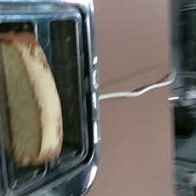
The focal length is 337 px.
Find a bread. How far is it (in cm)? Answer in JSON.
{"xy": [30, 101], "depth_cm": 25.5}
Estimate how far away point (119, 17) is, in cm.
69.1
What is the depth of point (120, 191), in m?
0.73
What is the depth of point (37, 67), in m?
0.26
